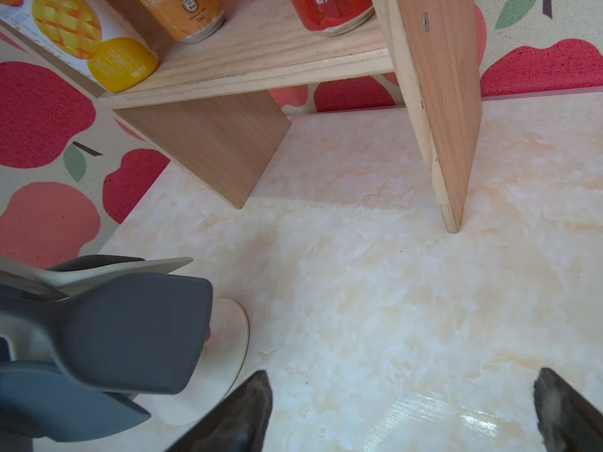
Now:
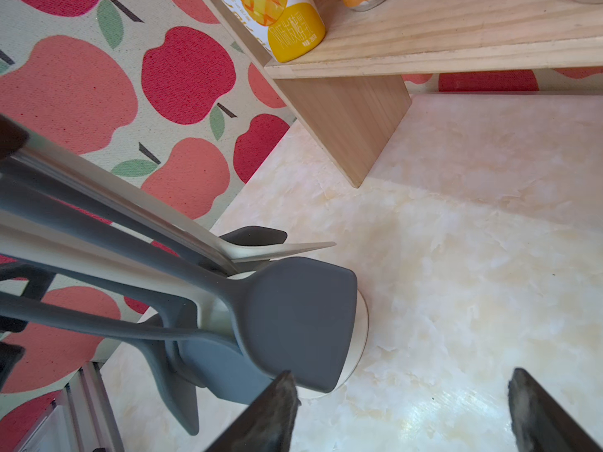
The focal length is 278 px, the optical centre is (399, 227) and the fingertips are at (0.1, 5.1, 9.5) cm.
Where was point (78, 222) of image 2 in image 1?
out of view
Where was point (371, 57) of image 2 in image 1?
[189, 83]
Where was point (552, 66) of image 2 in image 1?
[313, 82]
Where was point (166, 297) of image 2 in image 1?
out of view
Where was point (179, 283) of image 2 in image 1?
out of view
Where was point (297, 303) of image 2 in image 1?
[132, 316]
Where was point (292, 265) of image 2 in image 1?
[129, 281]
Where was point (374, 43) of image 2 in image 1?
[193, 71]
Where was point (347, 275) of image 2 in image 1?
[200, 284]
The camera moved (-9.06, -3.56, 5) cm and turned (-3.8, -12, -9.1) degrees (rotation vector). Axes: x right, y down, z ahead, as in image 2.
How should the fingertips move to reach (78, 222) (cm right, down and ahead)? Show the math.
Match in image 1: out of view, so can't triangulate
Estimated depth ≈ 14.7 cm
Right of the camera = (x - centre x) * depth / focal length = (78 - 399) * 14.7 / 278 = -17.0 cm
Down from the camera = (y - centre y) * depth / focal length = (222 - 227) * 14.7 / 278 = -0.3 cm
Offset = (right, down, depth) - fingertips = (-17.0, -0.3, 14.7) - (0.1, 5.1, 9.5) = (-17.1, -5.4, 5.2) cm
Between the fingers? no
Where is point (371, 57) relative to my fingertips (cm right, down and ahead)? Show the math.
Match in image 1: (189, 83)
Lens distortion: small
Corrected for the turn = (189, 83) rotated by (3.8, 12, 9.1) degrees = (286, 52)
Disparity in x = 286 - 371 = -85 px
Pixels from centre = 286 - 399 = -113 px
Depth = (focal length * move right - pixels from centre * move ahead) / disparity = (278 * (-9.06) - (-113) * 5) / (-85) = (-2518.68 - (-565)) / (-85) = -1953.68 / (-85) = 23.0 cm
Right of the camera ≈ -2.3 cm
Down from the camera ≈ -13.1 cm
Offset = (right, down, depth) - fingertips = (-2.3, -13.1, 23.0) - (0.1, 5.1, 9.5) = (-2.4, -18.2, 13.5) cm
Between the fingers? no
